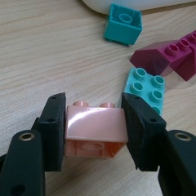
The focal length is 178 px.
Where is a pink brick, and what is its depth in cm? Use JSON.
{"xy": [95, 127], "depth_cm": 8.8}
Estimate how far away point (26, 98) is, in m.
0.129
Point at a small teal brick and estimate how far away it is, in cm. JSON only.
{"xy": [123, 28], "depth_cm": 16.3}
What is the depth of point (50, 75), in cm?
14.4
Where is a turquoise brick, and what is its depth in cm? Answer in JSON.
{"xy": [145, 86], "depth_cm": 14.3}
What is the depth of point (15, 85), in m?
0.133
